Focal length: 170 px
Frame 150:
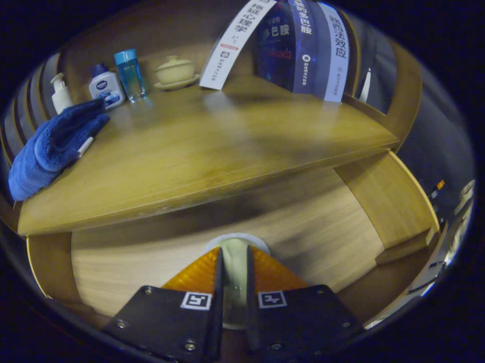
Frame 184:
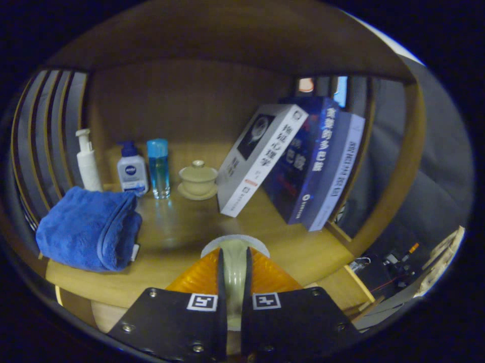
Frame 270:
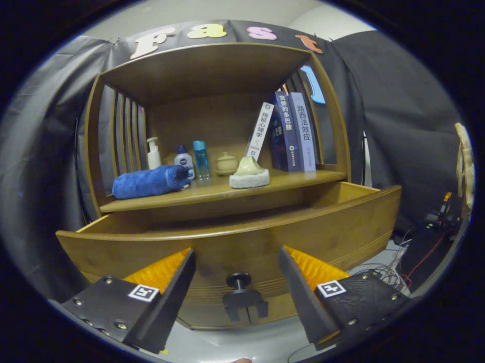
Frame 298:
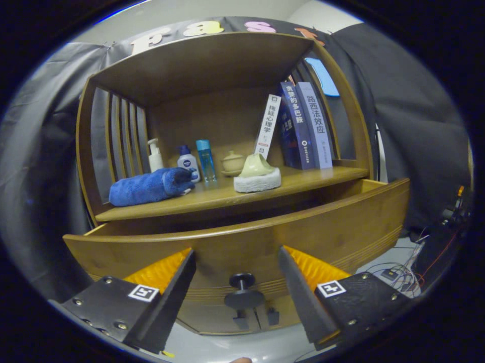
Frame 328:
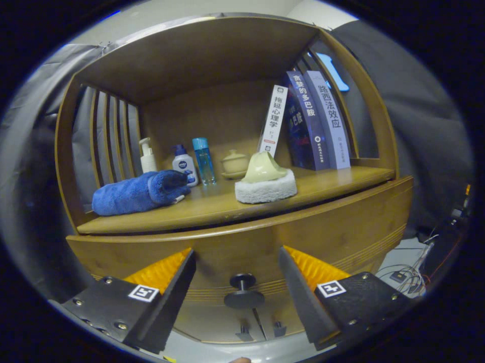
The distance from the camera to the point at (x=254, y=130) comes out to 20.0 inches.
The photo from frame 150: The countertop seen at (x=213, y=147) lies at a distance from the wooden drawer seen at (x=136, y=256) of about 6.9 inches.
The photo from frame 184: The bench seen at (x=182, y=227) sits 10.4 inches from the camera.
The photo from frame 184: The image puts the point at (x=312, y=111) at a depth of 9.1 inches.
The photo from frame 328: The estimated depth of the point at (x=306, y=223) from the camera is 5.7 inches.
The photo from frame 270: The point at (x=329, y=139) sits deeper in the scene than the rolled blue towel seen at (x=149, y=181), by 17.8 inches.
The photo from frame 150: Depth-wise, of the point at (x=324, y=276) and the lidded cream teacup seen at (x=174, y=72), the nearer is the point at (x=324, y=276).
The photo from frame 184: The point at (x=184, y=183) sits 12.8 inches from the camera.
